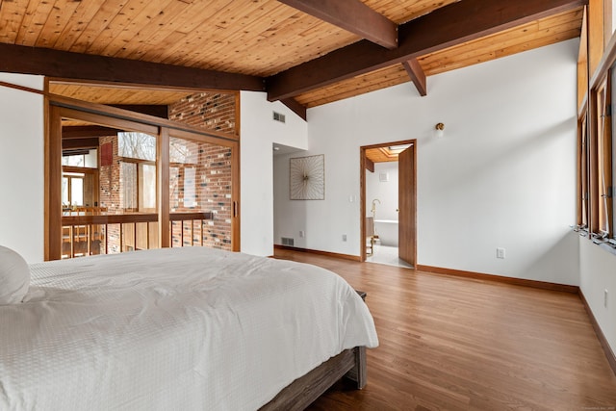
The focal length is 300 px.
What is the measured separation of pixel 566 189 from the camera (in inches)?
141

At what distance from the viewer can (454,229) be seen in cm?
432

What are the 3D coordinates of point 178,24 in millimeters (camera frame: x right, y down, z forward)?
(-1270, -1775, 2980)

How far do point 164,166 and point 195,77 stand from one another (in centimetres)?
133

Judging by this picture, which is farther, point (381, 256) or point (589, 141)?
point (381, 256)

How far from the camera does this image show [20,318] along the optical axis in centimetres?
89

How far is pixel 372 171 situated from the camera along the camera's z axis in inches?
348

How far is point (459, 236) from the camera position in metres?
4.28

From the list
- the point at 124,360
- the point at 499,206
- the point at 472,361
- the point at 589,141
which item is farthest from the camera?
the point at 499,206

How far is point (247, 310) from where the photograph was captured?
1135 mm

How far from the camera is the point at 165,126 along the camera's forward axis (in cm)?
383

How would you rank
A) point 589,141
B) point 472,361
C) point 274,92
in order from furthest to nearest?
point 274,92
point 589,141
point 472,361

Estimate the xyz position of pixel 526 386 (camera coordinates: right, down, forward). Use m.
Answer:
(1.24, 1.03, 1.72)

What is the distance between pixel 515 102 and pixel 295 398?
14.0 feet

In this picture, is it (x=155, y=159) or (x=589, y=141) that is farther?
(x=155, y=159)

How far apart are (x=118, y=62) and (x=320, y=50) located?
95.2 inches

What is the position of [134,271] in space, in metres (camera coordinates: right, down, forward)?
(-0.88, 0.33, 1.53)

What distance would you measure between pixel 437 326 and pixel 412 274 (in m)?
1.85

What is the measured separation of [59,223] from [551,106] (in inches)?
219

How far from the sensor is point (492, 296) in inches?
131

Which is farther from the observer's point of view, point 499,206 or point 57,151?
point 499,206

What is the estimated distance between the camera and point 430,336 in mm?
2346

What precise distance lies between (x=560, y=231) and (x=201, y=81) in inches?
195
